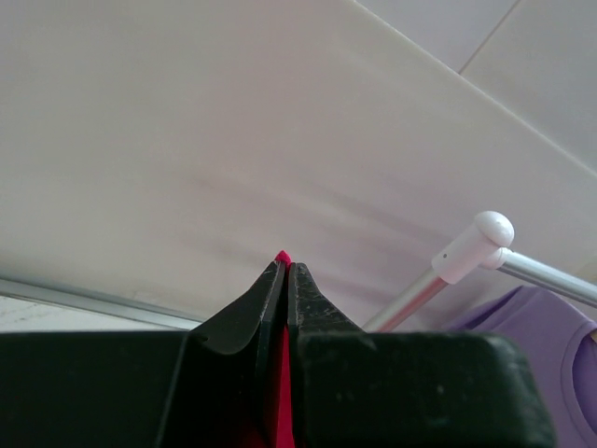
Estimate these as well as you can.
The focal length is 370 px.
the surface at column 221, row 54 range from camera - 40.5 centimeters.
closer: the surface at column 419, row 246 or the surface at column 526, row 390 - The surface at column 526, row 390.
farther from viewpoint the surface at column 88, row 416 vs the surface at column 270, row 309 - The surface at column 270, row 309.
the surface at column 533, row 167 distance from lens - 57.4 centimeters.
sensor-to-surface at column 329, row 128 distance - 48.1 centimeters.
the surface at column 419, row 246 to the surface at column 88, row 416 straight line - 65.6 centimeters.
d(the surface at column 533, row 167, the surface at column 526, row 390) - 65.5 centimeters.
